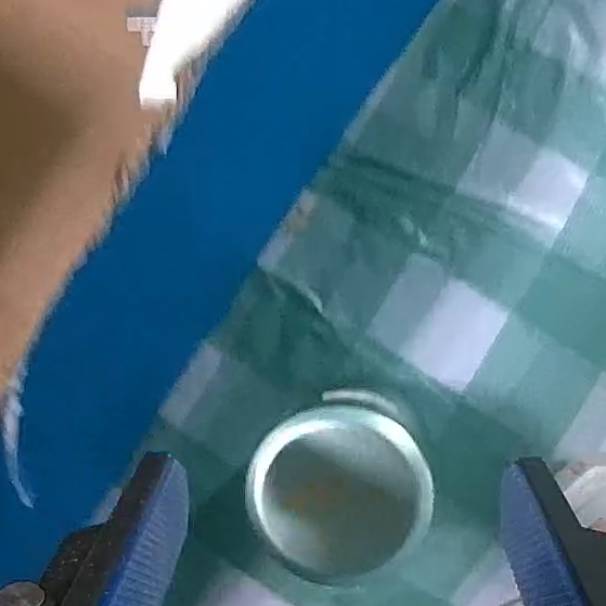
[request] How far does the metal tin lie from the point of view of this shot, in m?
[reply] 0.144
[request] Could you tell me the width of the metal tin, in m?
[reply] 0.042
